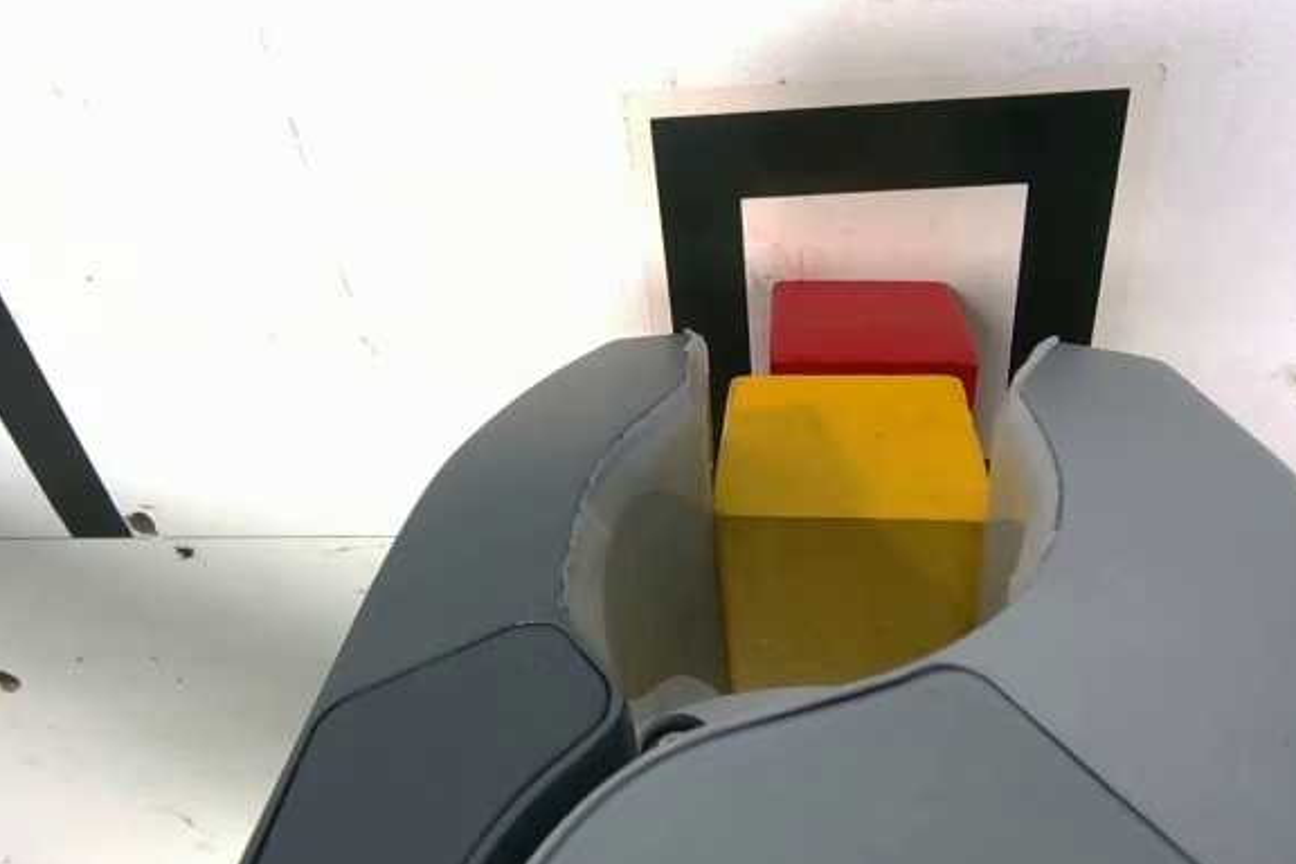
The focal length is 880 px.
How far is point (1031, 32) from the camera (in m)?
0.171
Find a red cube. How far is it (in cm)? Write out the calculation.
Pixel: (871, 325)
Endpoints: (771, 338), (975, 346)
Size in the image = √((975 - 771)² + (346 - 338)²) = 204 px
True size ≈ 3.9 cm
Depth = focal length · true size / size in the image = 880 · 3.9 / 204 = 16.8 cm
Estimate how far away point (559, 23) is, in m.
0.177
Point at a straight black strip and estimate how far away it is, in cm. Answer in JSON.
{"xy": [43, 426], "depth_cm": 24.0}
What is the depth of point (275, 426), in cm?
23.4
